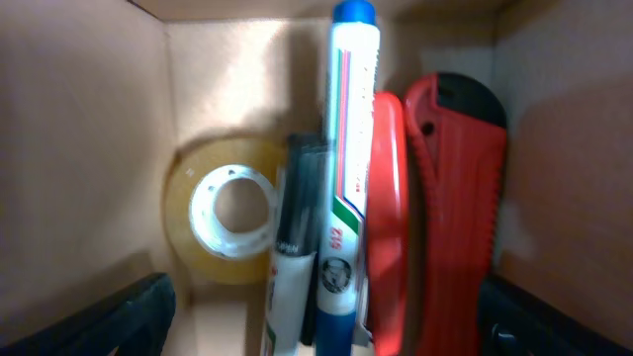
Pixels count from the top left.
I'm trying to aim at the red cutter at 453,110 — tell me the sideways and up/down shift. Give it in cm.
right 4.9 cm / up 4.3 cm

how far do the fingers have to go forward to get to the red cutter at 453,110
Give it in cm.
4.4 cm

